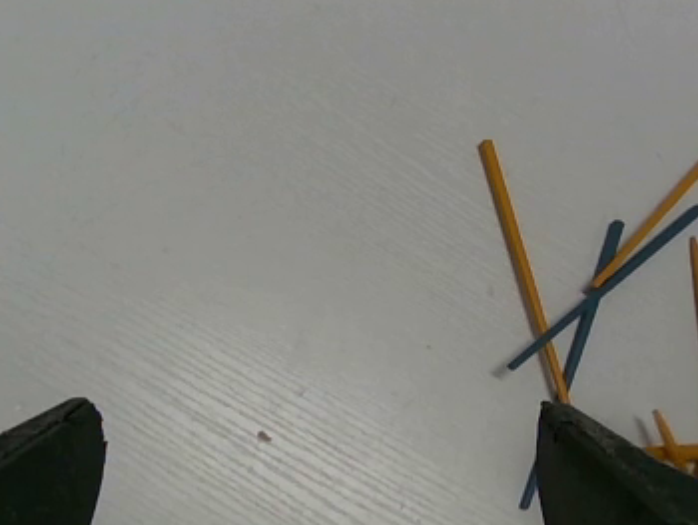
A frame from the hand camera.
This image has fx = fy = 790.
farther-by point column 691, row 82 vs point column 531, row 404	12 cm
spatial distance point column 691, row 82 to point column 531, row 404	27 cm
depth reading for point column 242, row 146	43 cm
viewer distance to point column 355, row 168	45 cm
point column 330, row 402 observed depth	39 cm
